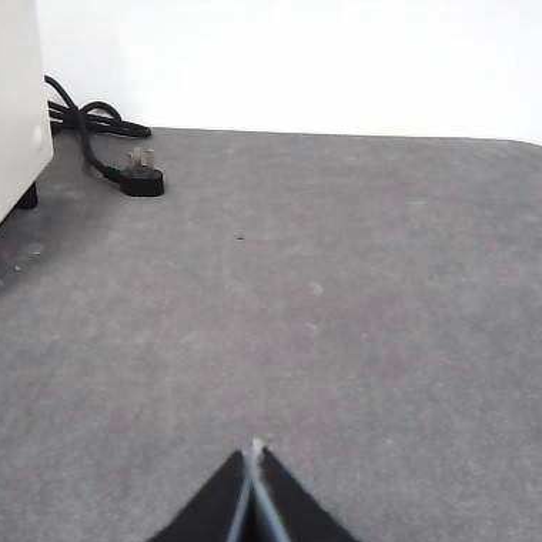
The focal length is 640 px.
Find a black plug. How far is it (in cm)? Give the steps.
Location: (139, 181)
Edge pixels: (121, 171), (161, 171)
Size in the image = 161 - 121 = 40 px
Actual size ~ 3.4 cm
Depth = focal length * actual size / size in the image = 640 * 3.4 / 40 = 54.4 cm
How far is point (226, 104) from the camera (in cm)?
71.7
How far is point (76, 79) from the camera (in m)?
0.689
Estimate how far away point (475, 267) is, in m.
0.477
